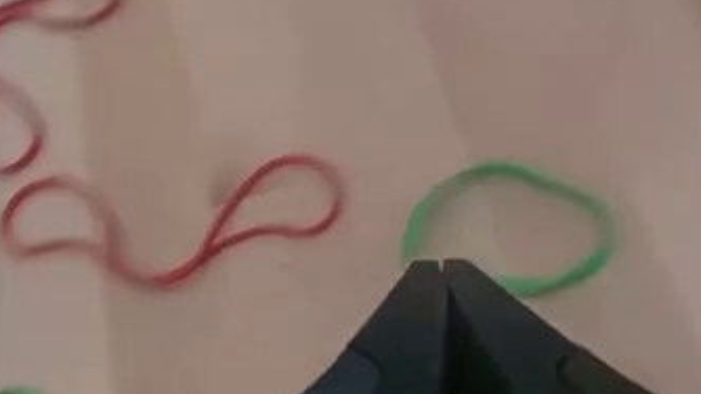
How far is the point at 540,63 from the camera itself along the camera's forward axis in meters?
0.24

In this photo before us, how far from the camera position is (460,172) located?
9.31 inches

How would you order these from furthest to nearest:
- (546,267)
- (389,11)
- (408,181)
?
(389,11), (408,181), (546,267)

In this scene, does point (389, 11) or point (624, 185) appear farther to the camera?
point (389, 11)

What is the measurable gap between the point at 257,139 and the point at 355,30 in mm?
58

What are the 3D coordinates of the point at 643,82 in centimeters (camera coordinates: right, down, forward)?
(10.2, -4.0, 23.4)

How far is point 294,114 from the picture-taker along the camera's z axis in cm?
25.9

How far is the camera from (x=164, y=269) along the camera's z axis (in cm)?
24.8

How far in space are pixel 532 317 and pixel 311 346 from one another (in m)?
0.15

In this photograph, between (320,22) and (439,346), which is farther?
(320,22)

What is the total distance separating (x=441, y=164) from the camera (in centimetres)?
23.9

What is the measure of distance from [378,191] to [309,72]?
0.191ft

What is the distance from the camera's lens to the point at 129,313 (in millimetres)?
245

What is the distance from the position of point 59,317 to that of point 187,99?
95 mm

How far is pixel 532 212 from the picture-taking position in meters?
0.23

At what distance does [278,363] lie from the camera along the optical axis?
22.8 centimetres

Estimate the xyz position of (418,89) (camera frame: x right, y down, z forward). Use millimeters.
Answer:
(25, -40, 252)

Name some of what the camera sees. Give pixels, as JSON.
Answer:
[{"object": "green band", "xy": [511, 229]}]
